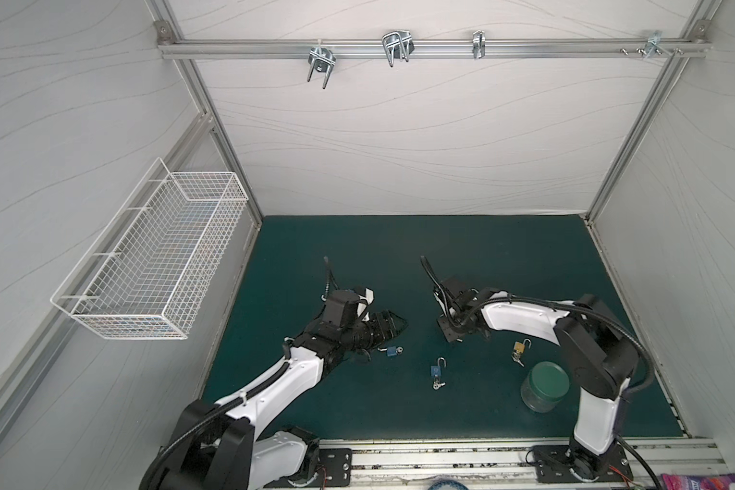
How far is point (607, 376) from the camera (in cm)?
49.4
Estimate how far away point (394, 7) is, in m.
0.785
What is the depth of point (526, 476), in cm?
74.7
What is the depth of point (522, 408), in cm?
83.8
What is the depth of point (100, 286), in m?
0.596
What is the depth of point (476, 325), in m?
0.703
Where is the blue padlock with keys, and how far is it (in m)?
(435, 371), 0.883 m
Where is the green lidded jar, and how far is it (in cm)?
(547, 382), 76.9 cm
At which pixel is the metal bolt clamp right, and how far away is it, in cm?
(655, 40), 78.3 cm
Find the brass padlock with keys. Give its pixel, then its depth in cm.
(519, 347), 92.6 cm
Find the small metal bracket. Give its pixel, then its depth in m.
(478, 49), 0.798 m
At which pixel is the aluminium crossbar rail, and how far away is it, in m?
(167, 47), 0.783 m
